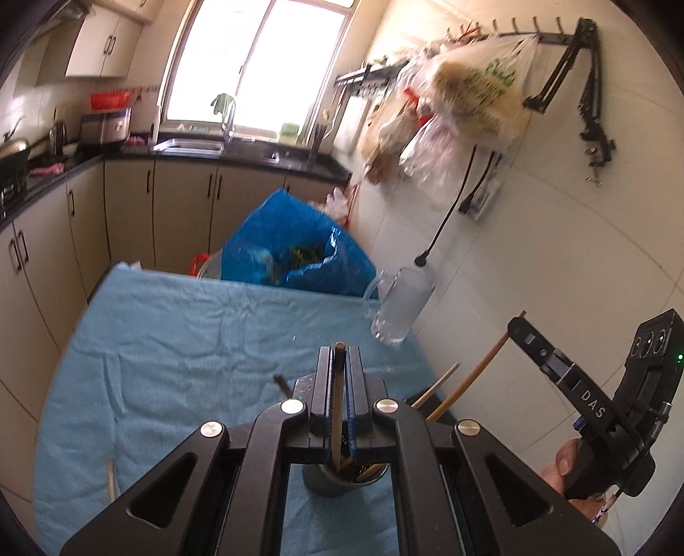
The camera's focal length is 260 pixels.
**How far does the camera sit from point column 227, row 204, in cm? Leave out the unit.**
128.5

**Find the distance between point column 357, row 453 and point column 394, row 305. Report lengths in cm. Leave out the unit.**
46.0

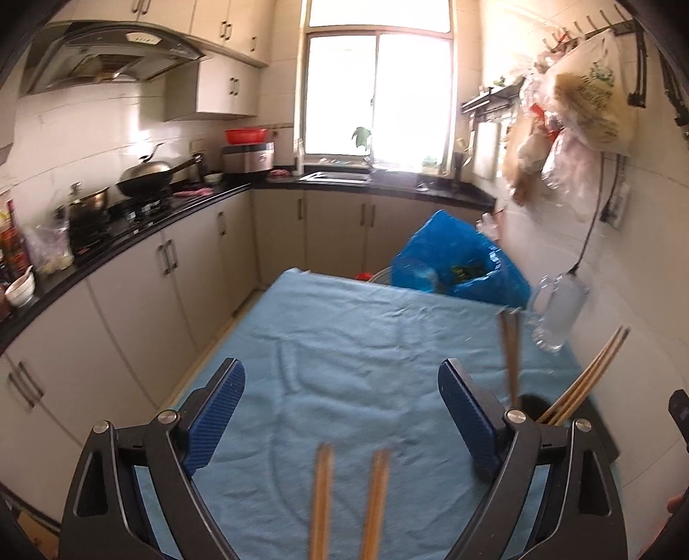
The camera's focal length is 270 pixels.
**How far does the camera sit from point column 437, row 213, in cm? Leave out the unit.**
75.2

**Find the distance between point column 485, row 132 and point column 470, row 234. Report lengths in cm. Leave out the unit.**
105.6

